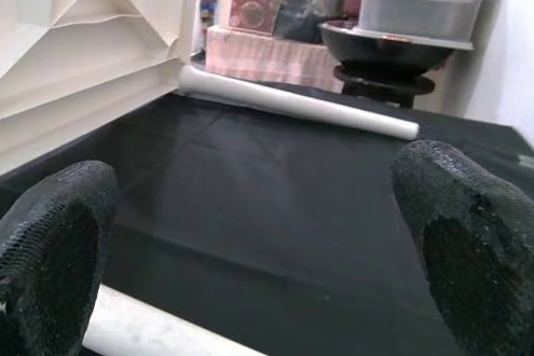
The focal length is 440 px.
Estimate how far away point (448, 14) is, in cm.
97.5
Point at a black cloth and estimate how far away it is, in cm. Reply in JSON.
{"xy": [261, 229], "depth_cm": 39.1}
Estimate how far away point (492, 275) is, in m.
0.067
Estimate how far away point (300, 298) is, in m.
0.310
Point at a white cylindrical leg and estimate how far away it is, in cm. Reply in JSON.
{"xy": [194, 82], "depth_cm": 71.4}
